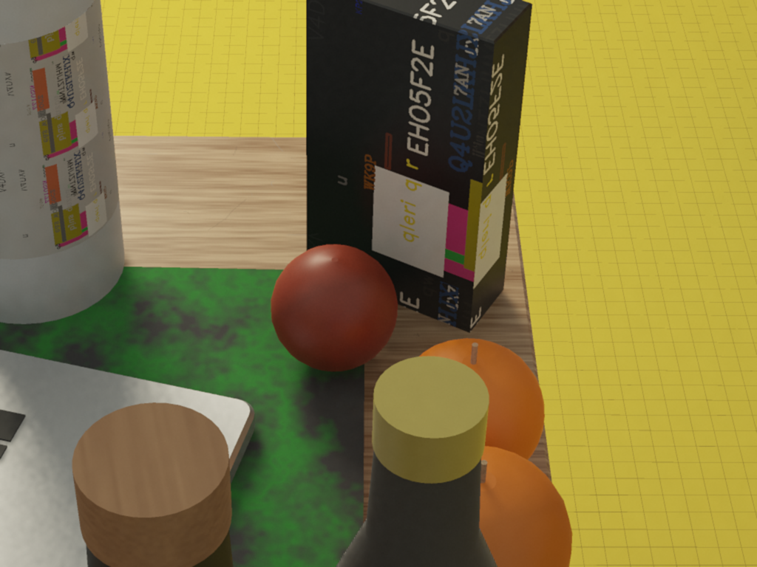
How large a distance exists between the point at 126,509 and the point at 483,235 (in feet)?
1.526

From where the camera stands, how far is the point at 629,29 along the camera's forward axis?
2433mm

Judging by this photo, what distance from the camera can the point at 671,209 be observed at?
2.123 metres

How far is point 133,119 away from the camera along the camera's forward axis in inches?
87.99

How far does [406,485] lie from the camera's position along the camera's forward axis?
1.447ft

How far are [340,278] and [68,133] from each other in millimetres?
134

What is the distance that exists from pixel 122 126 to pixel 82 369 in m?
1.505

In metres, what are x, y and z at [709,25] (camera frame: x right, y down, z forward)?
(0.479, -0.374, 2.446)

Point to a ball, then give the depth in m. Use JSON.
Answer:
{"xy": [334, 308], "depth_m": 0.734}

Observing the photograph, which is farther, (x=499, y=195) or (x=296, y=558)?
(x=499, y=195)

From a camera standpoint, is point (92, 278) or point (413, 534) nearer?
point (413, 534)

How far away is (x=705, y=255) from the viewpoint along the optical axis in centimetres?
205.6

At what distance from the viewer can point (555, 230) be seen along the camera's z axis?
2085 millimetres

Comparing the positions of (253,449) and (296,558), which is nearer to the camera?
(296,558)

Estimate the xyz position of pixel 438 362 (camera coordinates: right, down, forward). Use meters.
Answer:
(0.016, 0.021, 0.447)

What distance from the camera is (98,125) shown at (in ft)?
2.464

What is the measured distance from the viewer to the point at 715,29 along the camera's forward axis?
2439 millimetres

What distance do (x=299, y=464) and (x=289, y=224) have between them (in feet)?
0.547
